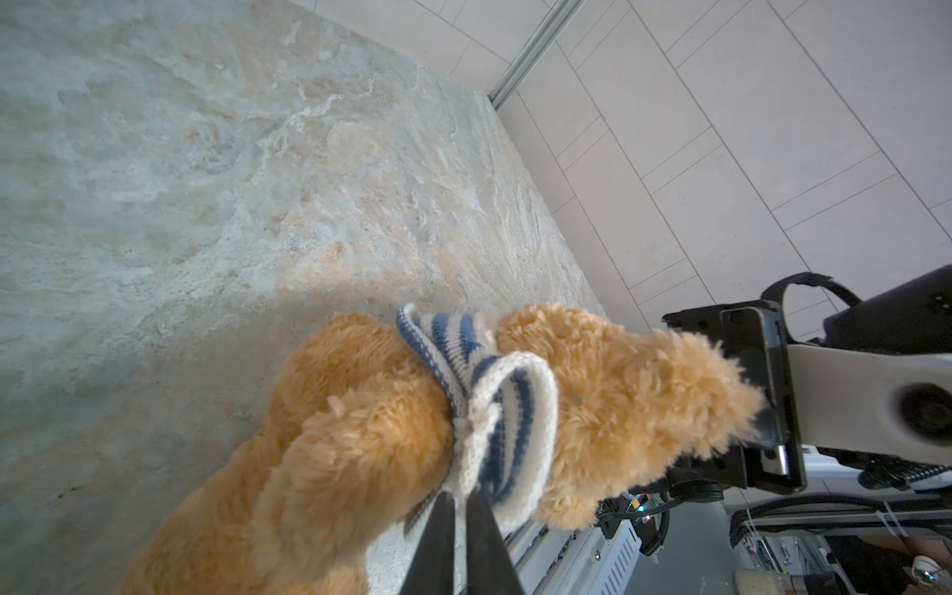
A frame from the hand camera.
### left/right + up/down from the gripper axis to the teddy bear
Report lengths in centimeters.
Translate 3.0 cm left and 0.8 cm up.

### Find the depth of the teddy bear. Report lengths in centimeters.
Its depth is about 10.4 cm.

